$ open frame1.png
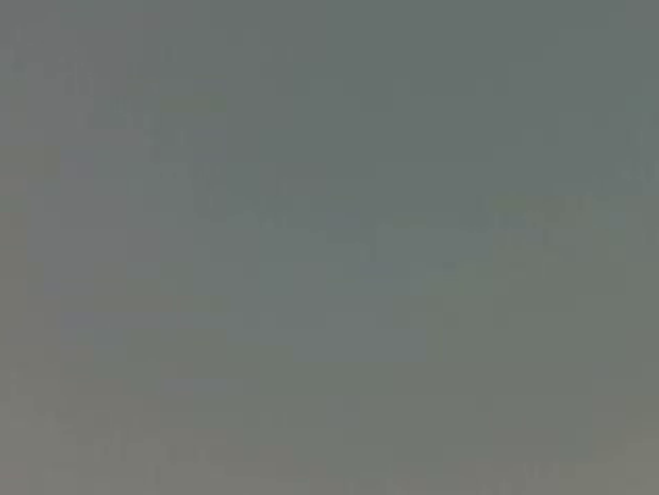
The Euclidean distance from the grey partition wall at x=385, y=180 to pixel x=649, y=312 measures 0.118 m.
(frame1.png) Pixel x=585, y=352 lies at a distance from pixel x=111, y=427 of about 0.176 m.
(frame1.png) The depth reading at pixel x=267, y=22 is 0.382 m.
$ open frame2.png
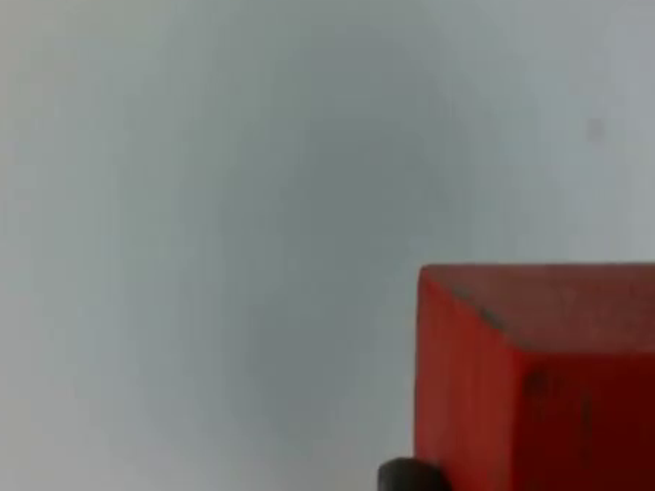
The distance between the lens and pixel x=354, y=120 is 0.341 m.
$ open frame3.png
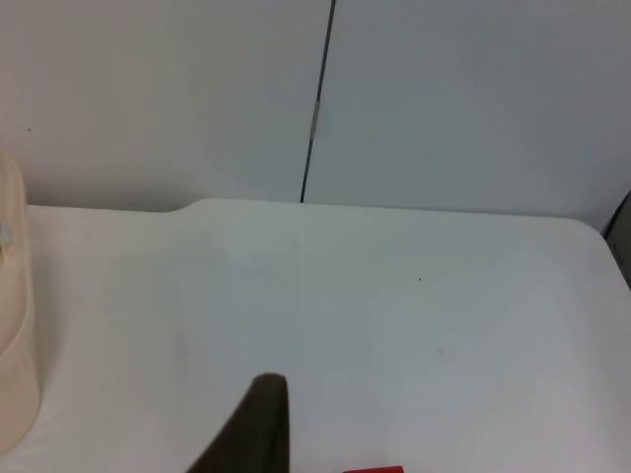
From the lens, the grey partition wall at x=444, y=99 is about 0.640 m away.
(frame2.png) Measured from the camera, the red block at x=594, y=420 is 0.084 m away.
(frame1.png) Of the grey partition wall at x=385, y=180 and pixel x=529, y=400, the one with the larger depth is pixel x=529, y=400.
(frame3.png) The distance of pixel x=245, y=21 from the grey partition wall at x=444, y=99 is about 0.223 m.
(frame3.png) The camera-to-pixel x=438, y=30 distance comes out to 0.577 m.
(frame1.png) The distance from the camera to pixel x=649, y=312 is 0.461 m.
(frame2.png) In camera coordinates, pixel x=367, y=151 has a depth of 0.339 m.
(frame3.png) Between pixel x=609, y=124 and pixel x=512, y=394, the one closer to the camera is pixel x=512, y=394.
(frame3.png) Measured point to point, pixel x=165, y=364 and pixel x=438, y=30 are 0.409 m apart.
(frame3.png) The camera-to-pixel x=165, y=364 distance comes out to 0.564 m.
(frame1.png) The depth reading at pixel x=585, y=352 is 0.470 m.
